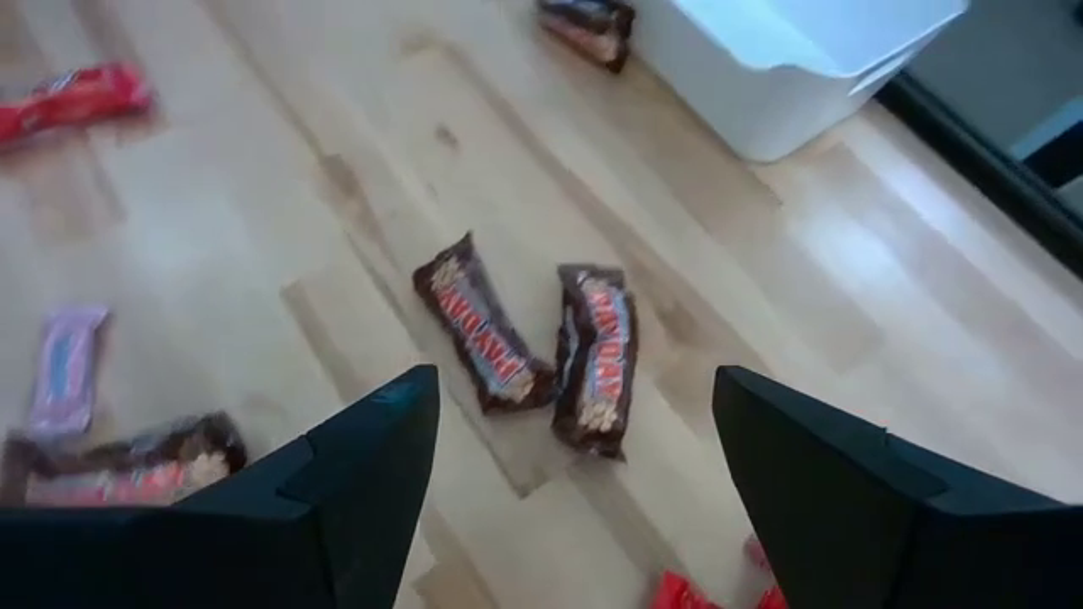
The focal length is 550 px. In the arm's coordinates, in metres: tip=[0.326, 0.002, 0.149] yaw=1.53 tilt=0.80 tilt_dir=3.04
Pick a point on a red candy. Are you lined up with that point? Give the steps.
Red candy: pixel (104, 92)
Going straight down, the gripper lands at: (541, 494)
Gap right in the image ≈ -0.246 m
Gap up in the image ≈ 0.205 m
Image right, in the arm's axes = (cos(yaw), sin(yaw)) = (cos(1.53), sin(1.53)) = (0.041, 0.999)
Image up, in the arm's axes = (-sin(yaw), cos(yaw)) = (-0.999, 0.041)
Move = gap right * image right + gap up * image up = -0.246 * (0.041, 0.999) + 0.205 * (-0.999, 0.041) = (-0.215, -0.237) m
Goal = tip + move = (0.326, 0.002) + (-0.215, -0.237) = (0.111, -0.235) m
Distance to move = sqrt((-0.215)^2 + (-0.237)^2) = 0.320 m
Lined up (within 0.02 m)? 0.320 >= 0.02, so no
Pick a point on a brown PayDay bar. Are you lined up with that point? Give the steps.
Brown PayDay bar: pixel (510, 373)
Going straight down, the gripper lands at: (541, 494)
Gap right in the image ≈ -0.016 m
Gap up in the image ≈ 0.050 m
Image right, in the arm's axes = (cos(yaw), sin(yaw)) = (cos(1.53), sin(1.53)) = (0.041, 0.999)
Image up, in the arm's axes = (-sin(yaw), cos(yaw)) = (-0.999, 0.041)
Move = gap right * image right + gap up * image up = -0.016 * (0.041, 0.999) + 0.050 * (-0.999, 0.041) = (-0.051, -0.014) m
Goal = tip + move = (0.326, 0.002) + (-0.051, -0.014) = (0.275, -0.012) m
Distance to move = sqrt((-0.051)^2 + (-0.014)^2) = 0.053 m
Lined up (within 0.02 m)? 0.053 >= 0.02, so no
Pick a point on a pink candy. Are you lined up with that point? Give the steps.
Pink candy: pixel (61, 408)
Going straight down, the gripper lands at: (541, 494)
Gap right in the image ≈ -0.215 m
Gap up in the image ≈ 0.032 m
Image right, in the arm's axes = (cos(yaw), sin(yaw)) = (cos(1.53), sin(1.53)) = (0.041, 0.999)
Image up, in the arm's axes = (-sin(yaw), cos(yaw)) = (-0.999, 0.041)
Move = gap right * image right + gap up * image up = -0.215 * (0.041, 0.999) + 0.032 * (-0.999, 0.041) = (-0.041, -0.213) m
Goal = tip + move = (0.326, 0.002) + (-0.041, -0.213) = (0.285, -0.211) m
Distance to move = sqrt((-0.041)^2 + (-0.213)^2) = 0.217 m
Lined up (within 0.02 m)? 0.217 >= 0.02, so no
